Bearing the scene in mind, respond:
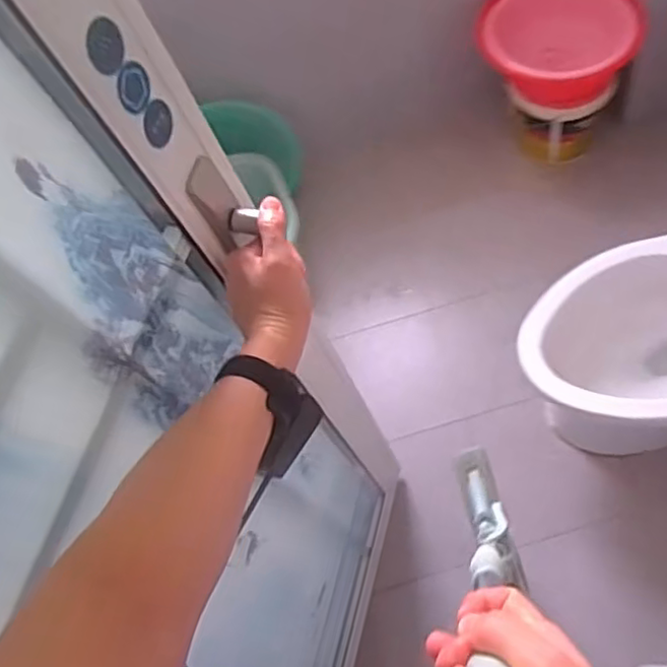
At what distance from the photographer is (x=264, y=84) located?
1.87 meters

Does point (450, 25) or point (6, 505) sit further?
point (450, 25)

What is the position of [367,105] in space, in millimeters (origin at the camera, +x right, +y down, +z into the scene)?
(116, -716, 2014)

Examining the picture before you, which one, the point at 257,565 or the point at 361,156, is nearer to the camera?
the point at 257,565

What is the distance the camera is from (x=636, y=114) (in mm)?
1755

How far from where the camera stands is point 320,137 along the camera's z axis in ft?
6.67

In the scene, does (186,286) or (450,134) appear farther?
(450,134)

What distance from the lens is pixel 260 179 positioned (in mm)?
1471

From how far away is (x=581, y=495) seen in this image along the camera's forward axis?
138.6 cm

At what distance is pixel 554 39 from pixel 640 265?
618 mm

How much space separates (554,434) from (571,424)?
0.141 ft

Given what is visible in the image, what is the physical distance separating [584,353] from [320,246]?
42.00 inches

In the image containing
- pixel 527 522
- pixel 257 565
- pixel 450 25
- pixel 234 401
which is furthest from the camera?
pixel 450 25

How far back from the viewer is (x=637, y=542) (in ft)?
4.33

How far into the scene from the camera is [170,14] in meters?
1.60

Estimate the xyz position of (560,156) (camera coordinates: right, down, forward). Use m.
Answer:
(0.627, -0.486, 1.695)

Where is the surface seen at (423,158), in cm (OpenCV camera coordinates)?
(30.8, -57.9, 210.6)

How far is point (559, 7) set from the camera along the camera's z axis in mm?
1391

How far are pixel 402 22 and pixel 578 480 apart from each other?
1.38 metres

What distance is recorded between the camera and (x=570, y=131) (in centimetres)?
163.6

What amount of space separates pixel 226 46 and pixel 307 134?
0.36 metres

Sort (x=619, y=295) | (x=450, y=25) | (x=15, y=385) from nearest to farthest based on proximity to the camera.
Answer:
(x=15, y=385) → (x=619, y=295) → (x=450, y=25)

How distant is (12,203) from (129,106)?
109mm
